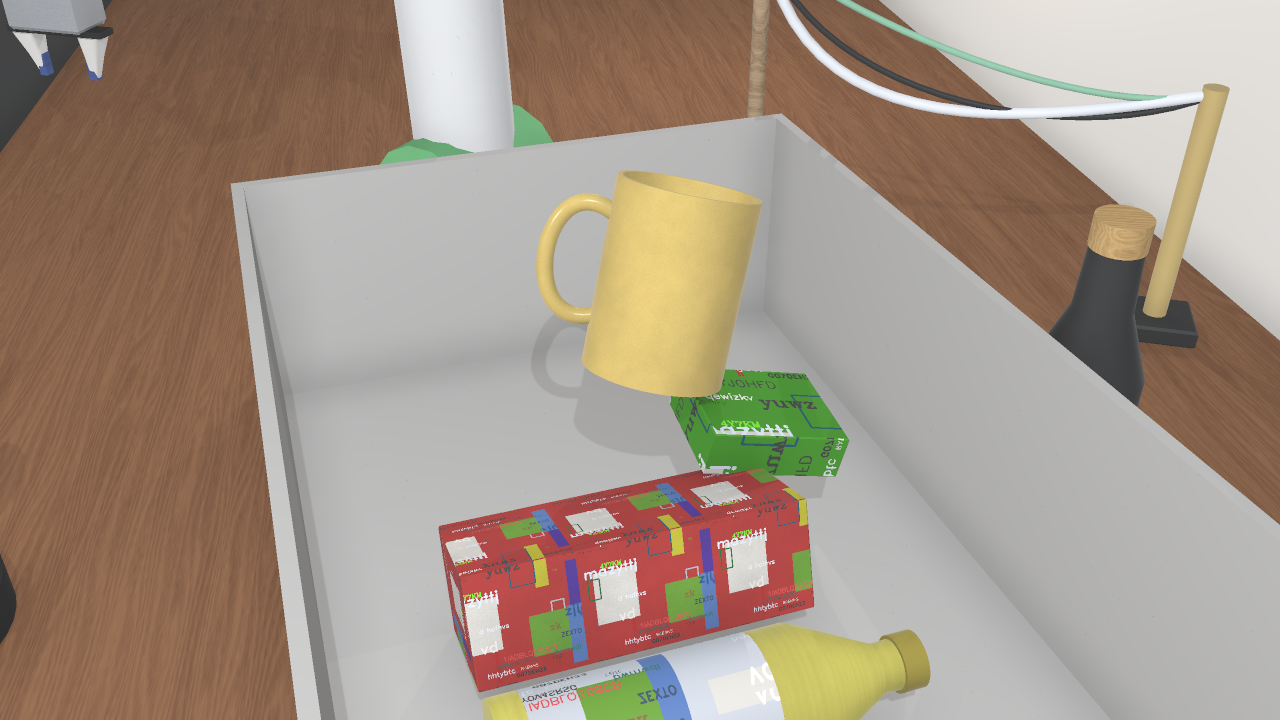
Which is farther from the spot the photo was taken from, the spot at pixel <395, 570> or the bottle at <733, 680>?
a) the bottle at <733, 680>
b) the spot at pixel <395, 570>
b
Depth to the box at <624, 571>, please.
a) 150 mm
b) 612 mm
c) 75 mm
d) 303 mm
b
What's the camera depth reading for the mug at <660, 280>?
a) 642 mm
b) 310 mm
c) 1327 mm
a
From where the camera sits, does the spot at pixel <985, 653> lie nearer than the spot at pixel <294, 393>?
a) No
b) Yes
b
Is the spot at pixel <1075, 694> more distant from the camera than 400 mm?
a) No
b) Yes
b
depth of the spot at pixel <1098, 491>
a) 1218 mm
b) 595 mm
b
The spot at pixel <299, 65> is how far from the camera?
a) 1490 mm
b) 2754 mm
a
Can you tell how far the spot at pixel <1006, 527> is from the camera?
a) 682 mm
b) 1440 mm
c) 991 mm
a
